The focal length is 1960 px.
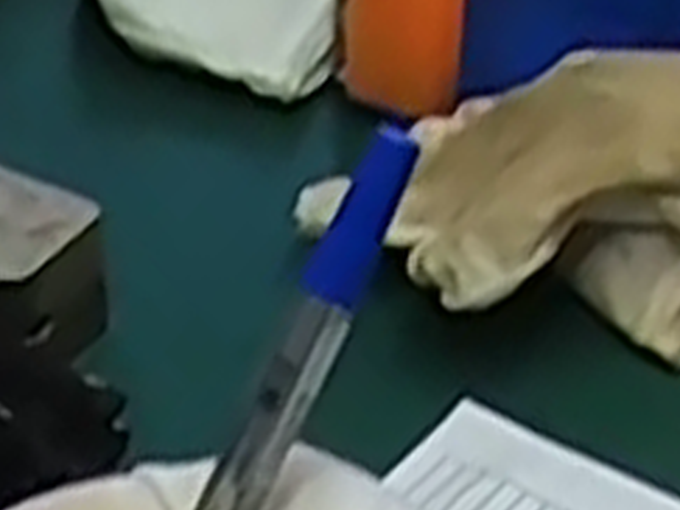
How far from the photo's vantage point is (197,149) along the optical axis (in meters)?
0.51

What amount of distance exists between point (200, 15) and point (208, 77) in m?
0.02

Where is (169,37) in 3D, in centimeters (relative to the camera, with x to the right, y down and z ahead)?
(-4.3, -5.5, 49.5)

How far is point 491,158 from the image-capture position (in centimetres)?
41.6

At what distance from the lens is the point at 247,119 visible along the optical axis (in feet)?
1.64

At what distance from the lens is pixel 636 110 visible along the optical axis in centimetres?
39.7

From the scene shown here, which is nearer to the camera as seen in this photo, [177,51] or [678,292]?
[678,292]

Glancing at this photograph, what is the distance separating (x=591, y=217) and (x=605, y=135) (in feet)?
0.07

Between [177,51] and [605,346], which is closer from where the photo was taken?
[605,346]

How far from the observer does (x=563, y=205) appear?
395 mm

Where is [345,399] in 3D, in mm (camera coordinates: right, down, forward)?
(1, 31, 414)

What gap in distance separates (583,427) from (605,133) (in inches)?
2.58

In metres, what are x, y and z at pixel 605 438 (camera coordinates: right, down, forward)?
(0.057, 0.039, 0.418)

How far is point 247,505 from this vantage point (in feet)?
0.88

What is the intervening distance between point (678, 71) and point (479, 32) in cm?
7.4

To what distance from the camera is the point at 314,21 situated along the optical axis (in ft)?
1.61

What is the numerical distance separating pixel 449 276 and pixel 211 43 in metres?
0.12

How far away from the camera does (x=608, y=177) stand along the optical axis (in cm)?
39.6

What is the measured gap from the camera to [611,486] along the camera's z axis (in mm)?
376

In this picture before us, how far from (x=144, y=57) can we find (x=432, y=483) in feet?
0.54
